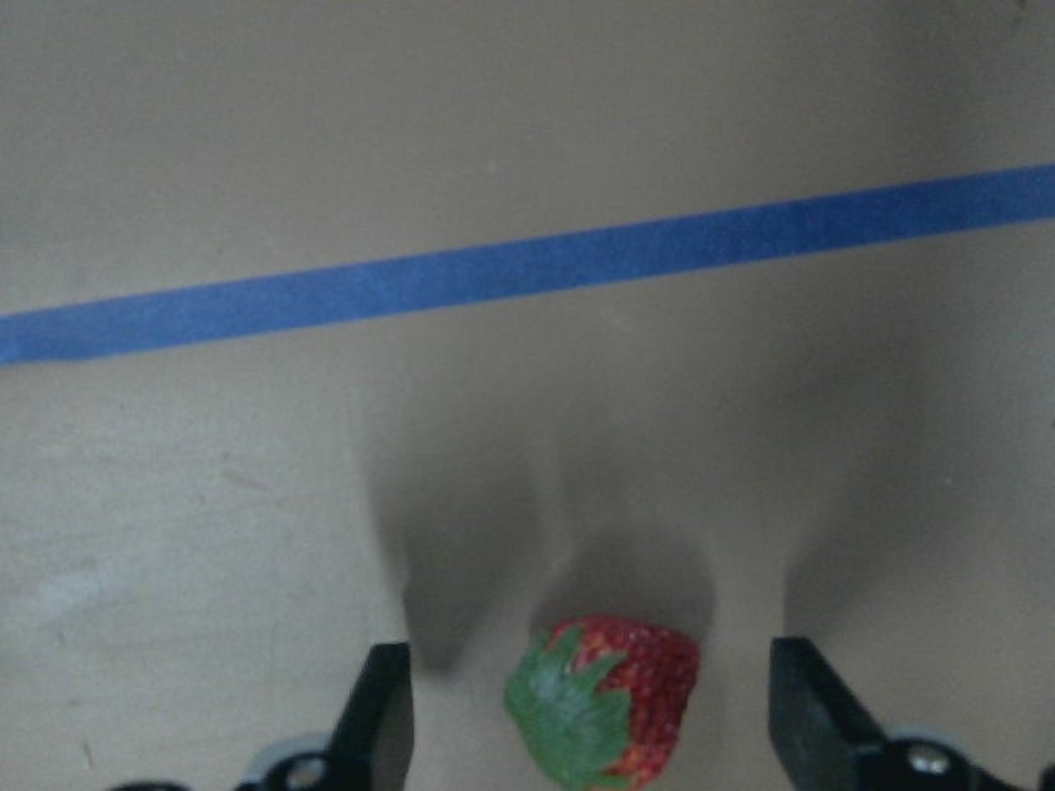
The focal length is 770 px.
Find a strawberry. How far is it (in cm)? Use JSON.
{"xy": [599, 691], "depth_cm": 13.3}
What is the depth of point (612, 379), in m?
0.147
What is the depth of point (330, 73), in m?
0.131
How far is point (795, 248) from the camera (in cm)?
14.3
